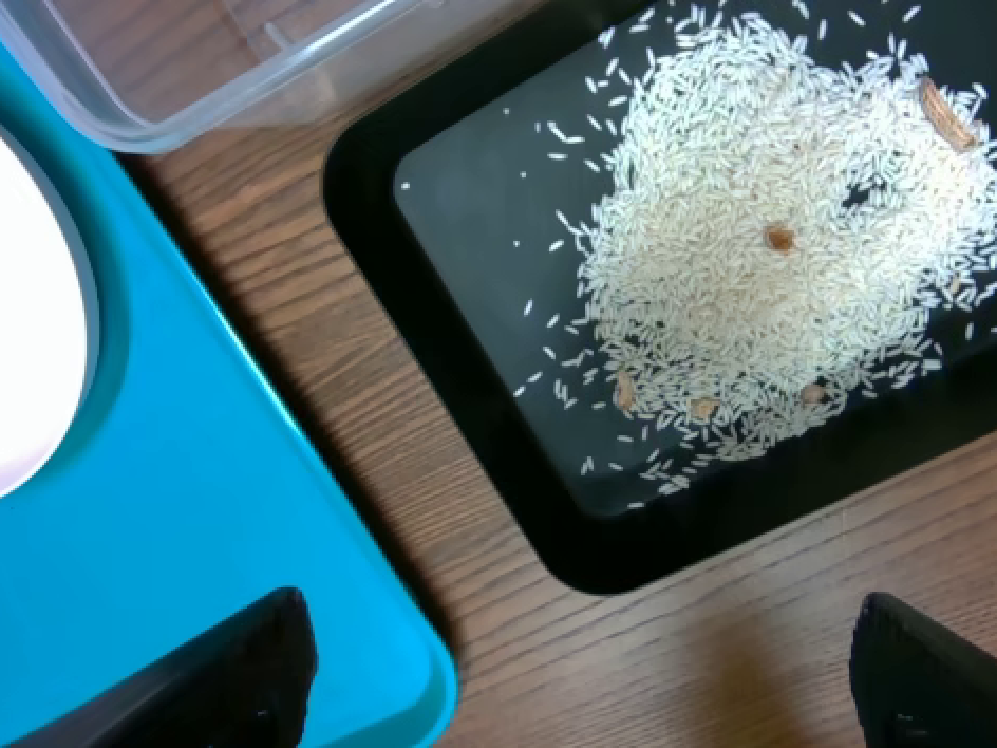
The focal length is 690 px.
Relative to my fingertips, how far to the side is the black tray at (x=607, y=552) in inches?
Right 0.4 inches
What's the horizontal offset of the teal tray at (x=184, y=514) from the tool tip in this view in inches?
Left 6.9 inches
How far in front of the end effector tip, along its axis, is the black tray at (x=607, y=552) in inches?
~6.2 inches
